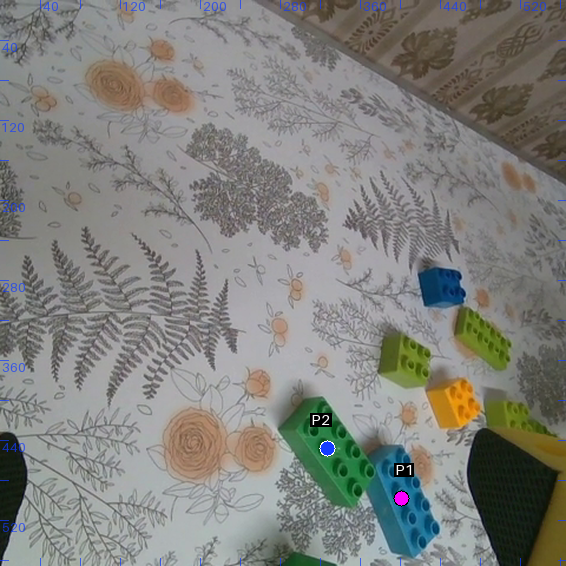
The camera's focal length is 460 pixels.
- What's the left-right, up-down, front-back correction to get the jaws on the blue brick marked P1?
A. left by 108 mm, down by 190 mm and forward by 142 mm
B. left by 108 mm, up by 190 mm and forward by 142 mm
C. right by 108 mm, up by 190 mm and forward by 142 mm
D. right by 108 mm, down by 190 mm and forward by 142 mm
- D.
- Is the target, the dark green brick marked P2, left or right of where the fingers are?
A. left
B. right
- B.
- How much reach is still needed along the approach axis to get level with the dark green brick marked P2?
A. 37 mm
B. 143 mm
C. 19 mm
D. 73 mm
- B.
